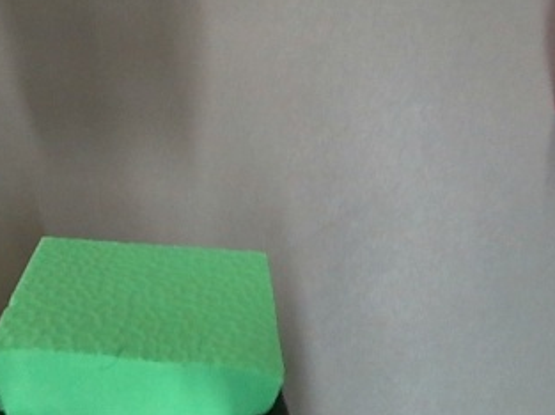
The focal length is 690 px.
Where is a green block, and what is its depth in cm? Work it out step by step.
Position in the image: (132, 357)
Edge pixels: (6, 413), (263, 413)
Span in pixels = 263 − 6 = 257 px
Physical span ≈ 5.1 cm
Depth = focal length × physical span / span in pixels = 690 × 5.1 / 257 = 13.7 cm
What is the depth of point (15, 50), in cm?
27.2
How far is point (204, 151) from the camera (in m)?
0.281
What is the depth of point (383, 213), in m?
0.284
